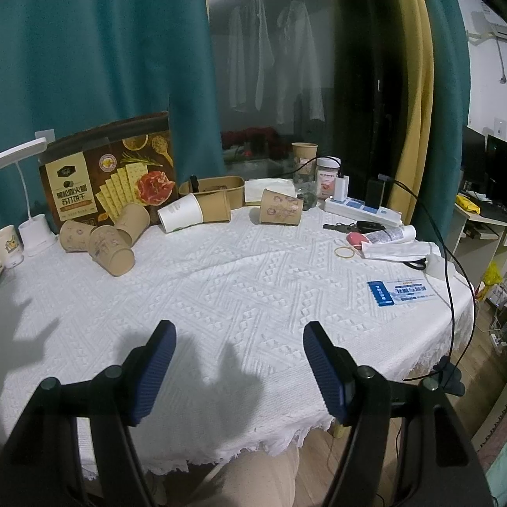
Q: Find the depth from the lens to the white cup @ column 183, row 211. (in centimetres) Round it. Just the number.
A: 49
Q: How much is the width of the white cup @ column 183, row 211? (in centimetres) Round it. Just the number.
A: 6
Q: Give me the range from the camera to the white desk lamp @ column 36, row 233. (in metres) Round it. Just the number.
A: 0.48
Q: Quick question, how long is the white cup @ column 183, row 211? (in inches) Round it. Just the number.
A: 3
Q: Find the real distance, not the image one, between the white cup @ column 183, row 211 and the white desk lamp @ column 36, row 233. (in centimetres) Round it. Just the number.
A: 44
